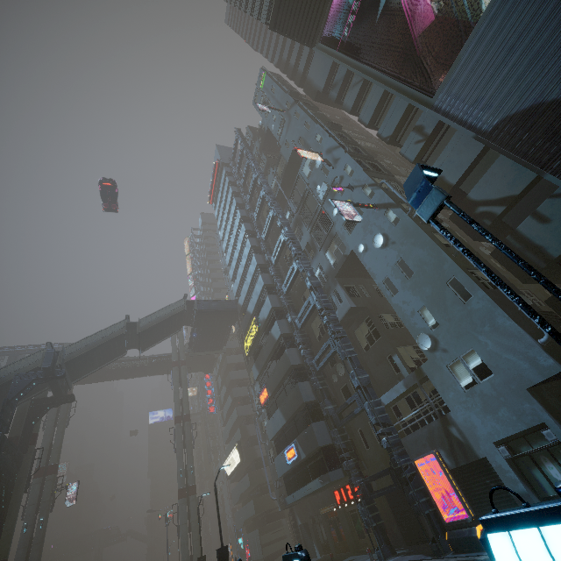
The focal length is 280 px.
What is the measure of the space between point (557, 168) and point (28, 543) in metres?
50.7

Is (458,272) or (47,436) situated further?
(47,436)

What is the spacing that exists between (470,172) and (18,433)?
41.8 metres

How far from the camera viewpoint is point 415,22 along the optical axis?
3312 centimetres

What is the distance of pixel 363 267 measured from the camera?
22.6 metres

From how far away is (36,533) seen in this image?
2952 centimetres

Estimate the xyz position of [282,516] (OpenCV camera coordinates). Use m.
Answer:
(0.29, 30.87, 36.66)

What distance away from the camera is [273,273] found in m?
28.9

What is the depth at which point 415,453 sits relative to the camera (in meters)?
15.5

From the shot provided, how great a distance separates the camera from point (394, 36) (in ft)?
118

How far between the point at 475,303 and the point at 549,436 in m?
5.39

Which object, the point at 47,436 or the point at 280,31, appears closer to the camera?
the point at 280,31

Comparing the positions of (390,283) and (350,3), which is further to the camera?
(350,3)

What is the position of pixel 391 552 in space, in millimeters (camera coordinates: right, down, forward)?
(5942, 14585, 15031)

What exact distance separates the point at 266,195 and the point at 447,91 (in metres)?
19.9

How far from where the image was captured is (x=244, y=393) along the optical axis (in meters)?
46.1

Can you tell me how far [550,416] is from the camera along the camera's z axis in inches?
408

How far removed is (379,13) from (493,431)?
50.8 m

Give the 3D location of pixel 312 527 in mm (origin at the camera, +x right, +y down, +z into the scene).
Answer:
(2871, 22143, 25172)

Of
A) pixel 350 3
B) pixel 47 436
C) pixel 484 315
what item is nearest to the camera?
pixel 484 315

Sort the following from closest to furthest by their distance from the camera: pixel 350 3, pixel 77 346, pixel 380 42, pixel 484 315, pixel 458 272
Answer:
pixel 484 315 < pixel 458 272 < pixel 77 346 < pixel 380 42 < pixel 350 3

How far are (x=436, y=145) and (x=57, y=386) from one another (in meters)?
37.8

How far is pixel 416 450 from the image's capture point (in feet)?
50.6
